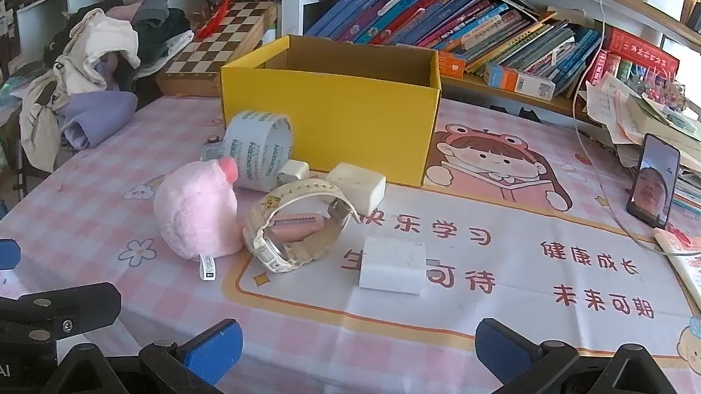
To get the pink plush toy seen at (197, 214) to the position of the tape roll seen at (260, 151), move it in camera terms 3 cm right, 6 cm up and 6 cm forward.
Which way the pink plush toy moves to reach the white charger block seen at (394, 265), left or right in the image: right.
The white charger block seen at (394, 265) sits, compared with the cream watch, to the right in the photo.
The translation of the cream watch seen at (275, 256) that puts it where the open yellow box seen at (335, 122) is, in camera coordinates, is 4 cm right, 13 cm up and 10 cm forward.
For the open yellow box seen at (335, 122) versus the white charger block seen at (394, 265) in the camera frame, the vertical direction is up.
